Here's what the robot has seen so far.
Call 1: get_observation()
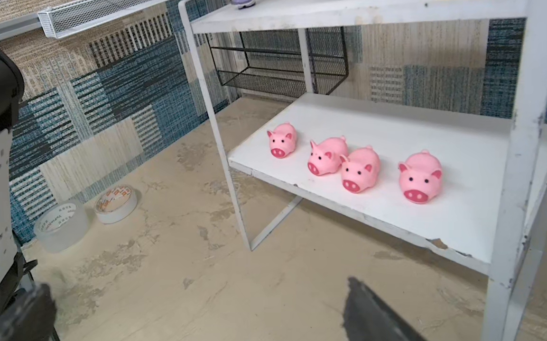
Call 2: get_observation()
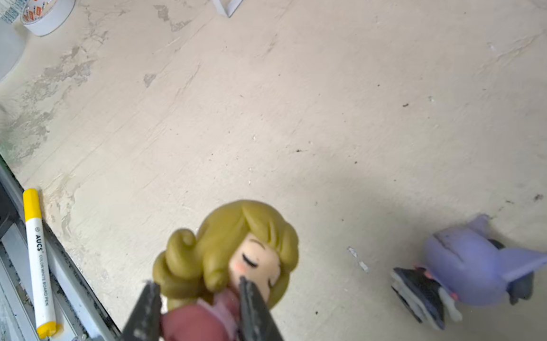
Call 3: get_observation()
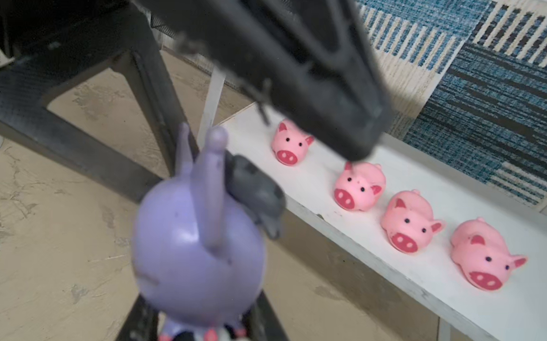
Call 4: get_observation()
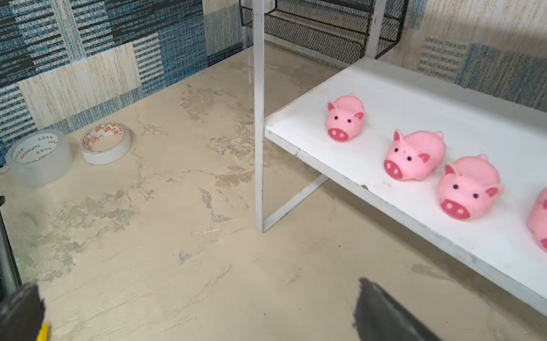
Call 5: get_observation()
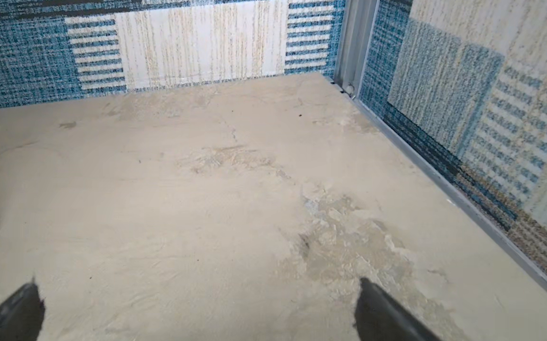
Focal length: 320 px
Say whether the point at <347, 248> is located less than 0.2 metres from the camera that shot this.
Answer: No
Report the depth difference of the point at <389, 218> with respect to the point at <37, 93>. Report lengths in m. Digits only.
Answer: -0.111
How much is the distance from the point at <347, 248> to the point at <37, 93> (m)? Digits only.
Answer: 0.464
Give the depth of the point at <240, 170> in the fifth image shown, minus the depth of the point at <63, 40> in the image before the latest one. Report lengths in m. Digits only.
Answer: -0.215
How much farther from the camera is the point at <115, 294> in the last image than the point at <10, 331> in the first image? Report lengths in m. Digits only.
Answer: 0.153
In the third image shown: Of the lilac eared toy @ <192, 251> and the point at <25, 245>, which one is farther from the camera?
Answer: point at <25, 245>
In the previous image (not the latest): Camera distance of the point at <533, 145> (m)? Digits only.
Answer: 0.323
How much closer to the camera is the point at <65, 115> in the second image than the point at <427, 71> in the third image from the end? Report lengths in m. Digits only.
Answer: 0.287
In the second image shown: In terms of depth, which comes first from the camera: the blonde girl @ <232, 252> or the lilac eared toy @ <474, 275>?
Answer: blonde girl
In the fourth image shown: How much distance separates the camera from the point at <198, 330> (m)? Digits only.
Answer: 0.356
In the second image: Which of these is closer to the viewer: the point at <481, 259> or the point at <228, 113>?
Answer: point at <481, 259>
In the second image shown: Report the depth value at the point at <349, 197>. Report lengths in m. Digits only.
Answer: 0.242
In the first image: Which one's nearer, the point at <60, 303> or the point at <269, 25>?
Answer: point at <269, 25>
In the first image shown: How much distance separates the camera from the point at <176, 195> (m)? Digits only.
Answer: 0.665
